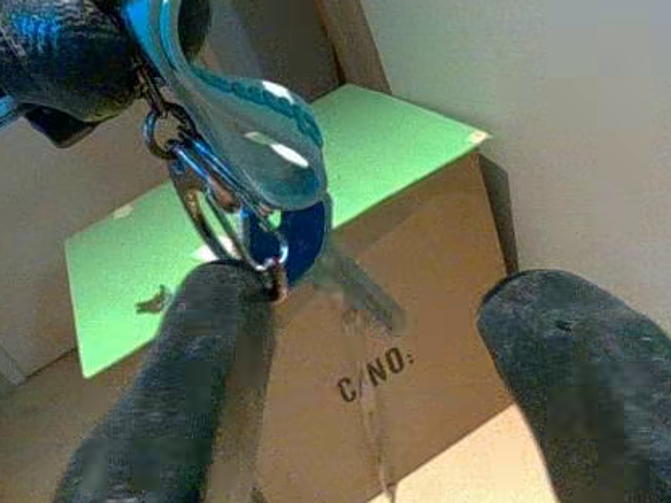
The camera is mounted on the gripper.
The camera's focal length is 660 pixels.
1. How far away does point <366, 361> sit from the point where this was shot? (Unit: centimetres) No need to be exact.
96 centimeters
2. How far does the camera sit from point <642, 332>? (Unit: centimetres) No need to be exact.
8 centimeters
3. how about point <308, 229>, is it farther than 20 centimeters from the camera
no
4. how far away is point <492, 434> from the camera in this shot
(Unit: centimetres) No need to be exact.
107 centimeters
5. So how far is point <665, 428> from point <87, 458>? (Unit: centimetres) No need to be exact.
6 centimeters
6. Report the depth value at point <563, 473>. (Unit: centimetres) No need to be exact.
8 centimeters
